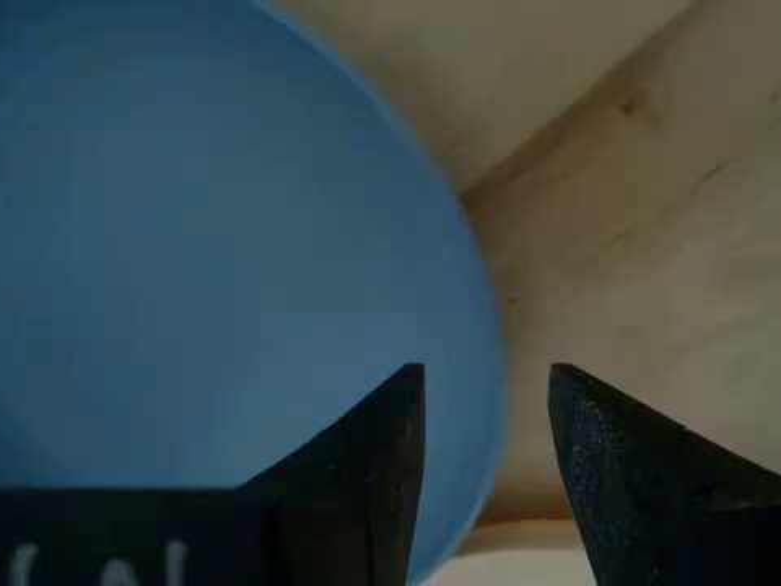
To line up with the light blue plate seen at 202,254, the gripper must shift left.
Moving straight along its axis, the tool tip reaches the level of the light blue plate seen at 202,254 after 5.3 cm.
